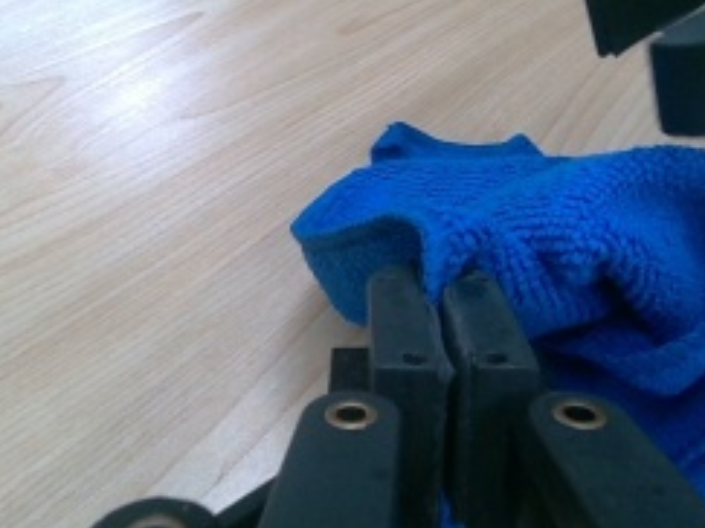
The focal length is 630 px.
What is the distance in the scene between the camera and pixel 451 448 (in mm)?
84

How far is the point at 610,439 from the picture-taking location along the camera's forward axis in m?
0.065

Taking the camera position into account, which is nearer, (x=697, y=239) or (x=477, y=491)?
(x=477, y=491)

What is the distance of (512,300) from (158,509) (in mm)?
71

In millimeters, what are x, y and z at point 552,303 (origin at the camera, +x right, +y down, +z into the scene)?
(36, 7, 113)

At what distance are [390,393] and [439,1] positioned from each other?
0.283 meters

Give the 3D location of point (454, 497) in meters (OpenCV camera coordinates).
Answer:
(0.013, 0.031, 0.082)

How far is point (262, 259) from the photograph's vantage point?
0.201 metres

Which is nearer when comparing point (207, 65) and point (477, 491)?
point (477, 491)

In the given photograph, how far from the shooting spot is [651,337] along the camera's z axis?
0.113m

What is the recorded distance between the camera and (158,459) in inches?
6.19

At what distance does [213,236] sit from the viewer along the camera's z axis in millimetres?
205

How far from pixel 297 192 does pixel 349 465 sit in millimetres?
165

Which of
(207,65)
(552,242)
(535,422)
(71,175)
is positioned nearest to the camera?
(535,422)

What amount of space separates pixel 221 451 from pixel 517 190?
0.322 ft

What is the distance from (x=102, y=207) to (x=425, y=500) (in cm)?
16.6

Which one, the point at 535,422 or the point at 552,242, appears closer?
the point at 535,422

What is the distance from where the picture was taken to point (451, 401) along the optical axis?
84 mm

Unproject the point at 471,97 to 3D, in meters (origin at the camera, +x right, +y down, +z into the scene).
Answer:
(0.050, -0.071, 0.268)

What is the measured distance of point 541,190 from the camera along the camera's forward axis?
0.378ft

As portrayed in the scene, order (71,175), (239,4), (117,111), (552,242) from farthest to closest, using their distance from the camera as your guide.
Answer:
(239,4) > (117,111) > (71,175) > (552,242)

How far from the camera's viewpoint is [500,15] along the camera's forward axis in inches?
12.35

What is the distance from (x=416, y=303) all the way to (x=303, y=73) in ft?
0.630
